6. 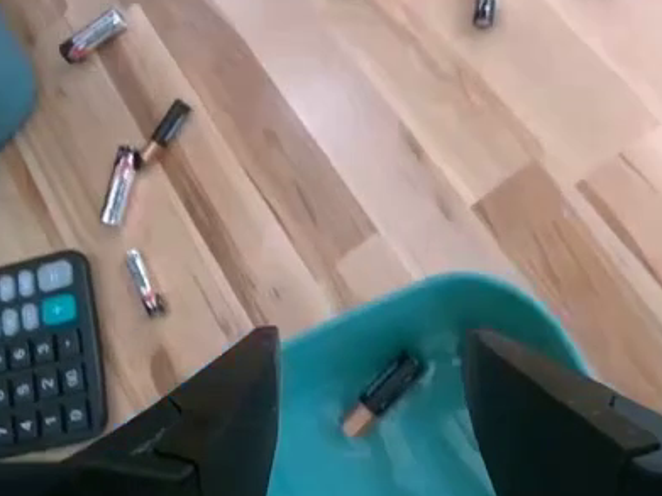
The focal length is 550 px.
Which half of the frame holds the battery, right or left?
Left
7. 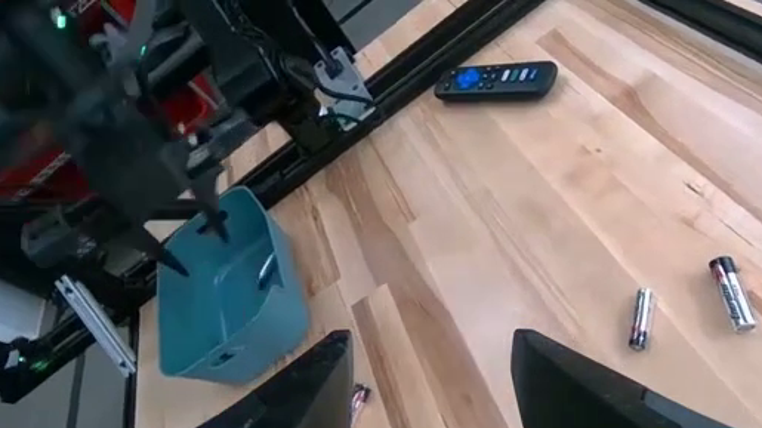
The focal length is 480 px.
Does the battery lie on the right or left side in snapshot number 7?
Right
